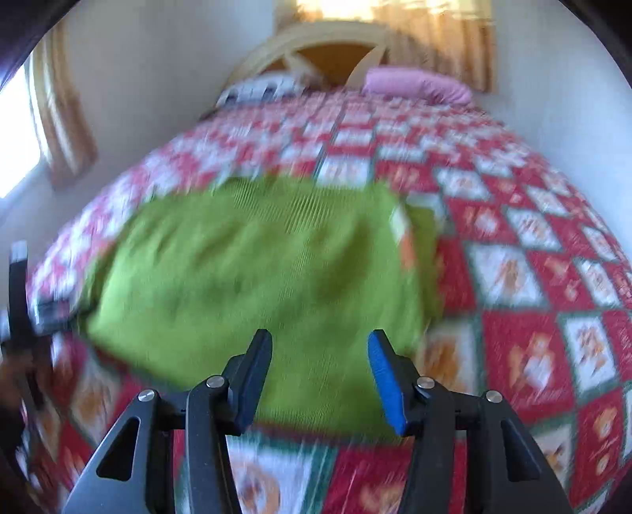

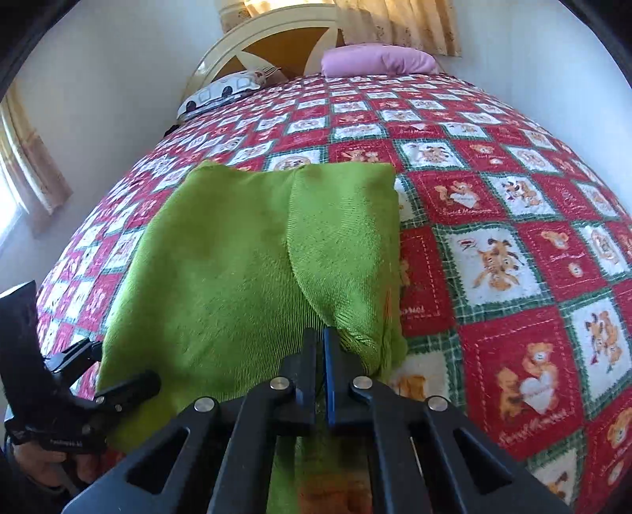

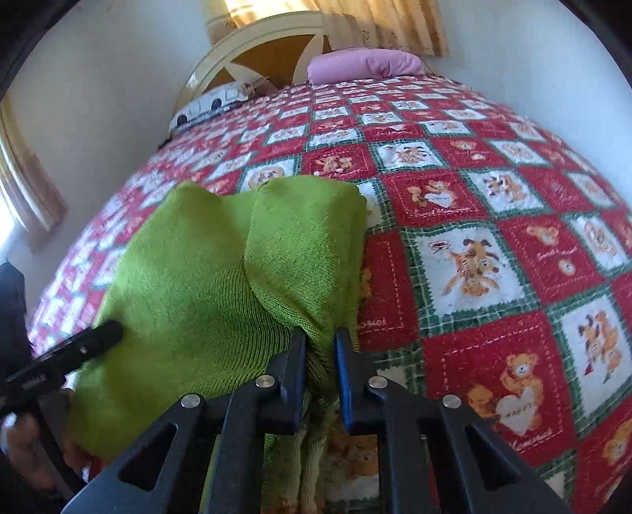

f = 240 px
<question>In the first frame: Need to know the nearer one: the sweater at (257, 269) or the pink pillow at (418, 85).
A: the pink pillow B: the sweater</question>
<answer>B: the sweater</answer>
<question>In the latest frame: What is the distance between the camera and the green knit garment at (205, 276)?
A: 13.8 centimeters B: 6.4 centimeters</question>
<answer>A: 13.8 centimeters</answer>
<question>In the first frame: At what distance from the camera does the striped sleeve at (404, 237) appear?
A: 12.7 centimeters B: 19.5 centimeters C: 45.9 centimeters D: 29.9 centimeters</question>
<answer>B: 19.5 centimeters</answer>
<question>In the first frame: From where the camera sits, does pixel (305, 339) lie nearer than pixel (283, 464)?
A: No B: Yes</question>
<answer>A: No</answer>
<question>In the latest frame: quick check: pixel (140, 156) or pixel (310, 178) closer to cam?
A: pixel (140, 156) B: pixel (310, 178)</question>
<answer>B: pixel (310, 178)</answer>
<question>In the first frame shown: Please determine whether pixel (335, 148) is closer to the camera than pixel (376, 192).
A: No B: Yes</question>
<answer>A: No</answer>
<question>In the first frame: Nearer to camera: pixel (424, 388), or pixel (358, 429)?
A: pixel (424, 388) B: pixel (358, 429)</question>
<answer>A: pixel (424, 388)</answer>
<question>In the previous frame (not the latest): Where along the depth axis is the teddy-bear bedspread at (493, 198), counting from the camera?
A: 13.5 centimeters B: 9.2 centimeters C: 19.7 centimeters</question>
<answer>C: 19.7 centimeters</answer>
